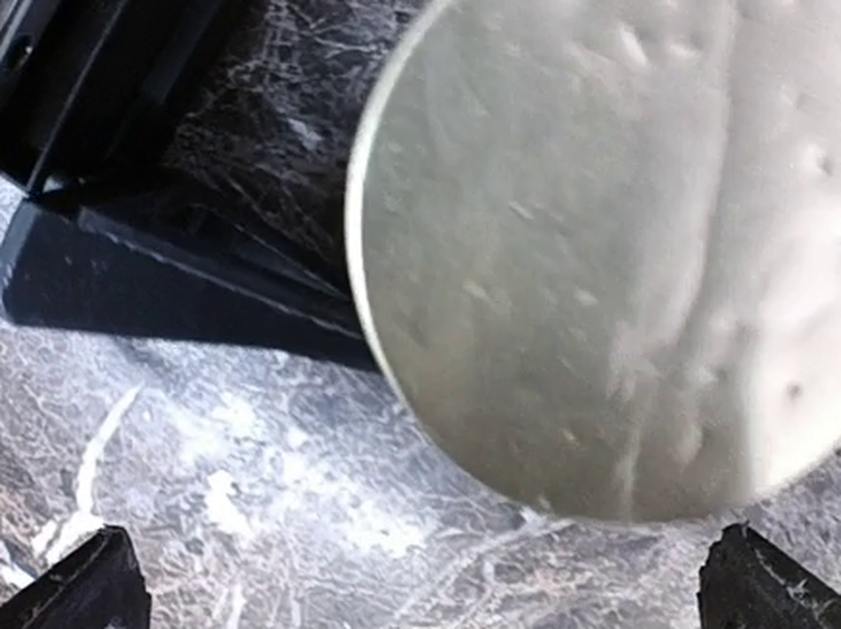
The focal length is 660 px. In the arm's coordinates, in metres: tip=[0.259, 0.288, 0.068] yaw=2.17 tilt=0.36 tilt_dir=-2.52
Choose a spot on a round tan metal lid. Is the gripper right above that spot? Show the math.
Round tan metal lid: pixel (646, 196)
Where the gripper would land: (426, 441)
Gap right in the picture ≈ 0.028 m
Gap up in the picture ≈ 0.058 m
Picture right, in the arm's axes = (cos(yaw), sin(yaw)) = (cos(2.17), sin(2.17)) = (-0.564, 0.826)
Picture up, in the arm's axes = (-sin(yaw), cos(yaw)) = (-0.826, -0.564)
Move = gap right × picture right + gap up × picture up = 0.028 × (-0.564, 0.826) + 0.058 × (-0.826, -0.564) = (-0.064, -0.010) m
Target = tip + move = (0.259, 0.288) + (-0.064, -0.010) = (0.195, 0.278) m
Distance to move = √((-0.064)² + (-0.010)²) = 0.065 m
Lined up (within 0.02 m)? 0.065 ≥ 0.02, so no
